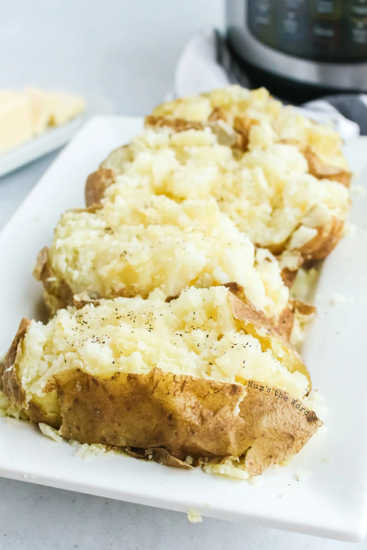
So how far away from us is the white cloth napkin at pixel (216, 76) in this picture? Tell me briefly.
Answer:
The white cloth napkin at pixel (216, 76) has a depth from the camera of 64.1 centimeters.
